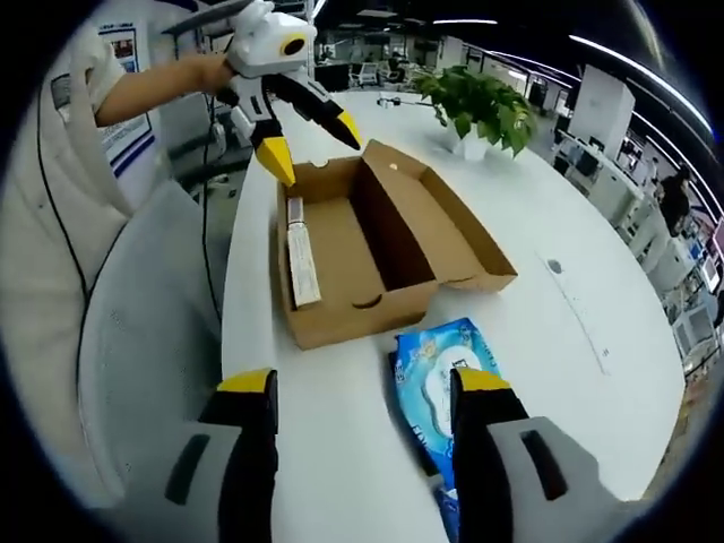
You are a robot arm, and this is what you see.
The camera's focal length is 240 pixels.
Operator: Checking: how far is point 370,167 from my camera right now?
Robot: ~37.2 cm
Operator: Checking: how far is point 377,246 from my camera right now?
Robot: ~37.4 cm
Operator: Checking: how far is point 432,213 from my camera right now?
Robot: ~37.8 cm
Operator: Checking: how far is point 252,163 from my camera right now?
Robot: ~58.1 cm
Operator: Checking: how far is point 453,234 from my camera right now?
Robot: ~36.5 cm
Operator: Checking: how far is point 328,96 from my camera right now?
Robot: ~22.2 cm
